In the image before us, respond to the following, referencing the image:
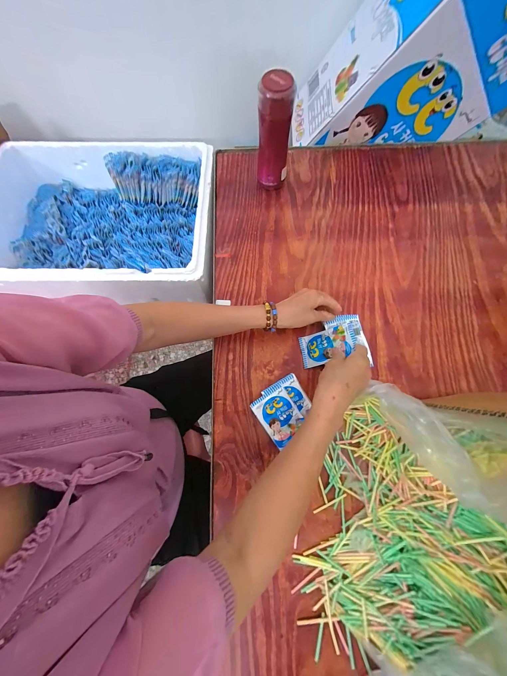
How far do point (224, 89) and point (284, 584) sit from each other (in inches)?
45.73

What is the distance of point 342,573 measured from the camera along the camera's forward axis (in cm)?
35.0

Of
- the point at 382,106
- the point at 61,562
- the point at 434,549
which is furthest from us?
the point at 382,106

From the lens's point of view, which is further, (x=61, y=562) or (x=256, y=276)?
(x=256, y=276)

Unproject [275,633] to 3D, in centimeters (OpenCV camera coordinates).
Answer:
(3.4, 45.3, 33.7)

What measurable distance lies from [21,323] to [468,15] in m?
0.823

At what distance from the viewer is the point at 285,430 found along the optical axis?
0.393m

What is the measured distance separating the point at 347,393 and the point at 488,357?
0.354 metres

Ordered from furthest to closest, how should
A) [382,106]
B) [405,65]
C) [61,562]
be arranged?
[382,106] > [405,65] > [61,562]

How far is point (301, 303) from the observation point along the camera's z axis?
38.5cm

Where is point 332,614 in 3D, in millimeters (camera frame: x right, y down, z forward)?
(121, 421, 335)

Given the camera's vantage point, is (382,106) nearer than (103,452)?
No

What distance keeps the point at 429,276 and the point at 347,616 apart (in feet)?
2.065

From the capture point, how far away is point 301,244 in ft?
1.678

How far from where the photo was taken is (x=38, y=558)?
0.152 m

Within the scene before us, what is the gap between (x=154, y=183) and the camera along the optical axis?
1.960 ft

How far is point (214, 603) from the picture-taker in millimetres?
199

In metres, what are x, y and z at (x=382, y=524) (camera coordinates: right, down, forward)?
(0.211, 0.304, 0.359)

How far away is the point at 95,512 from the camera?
0.196 metres

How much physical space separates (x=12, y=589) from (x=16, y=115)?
1.153 metres

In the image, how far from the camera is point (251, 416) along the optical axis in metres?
0.420

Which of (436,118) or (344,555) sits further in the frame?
(436,118)

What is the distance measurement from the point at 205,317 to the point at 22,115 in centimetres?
95.5
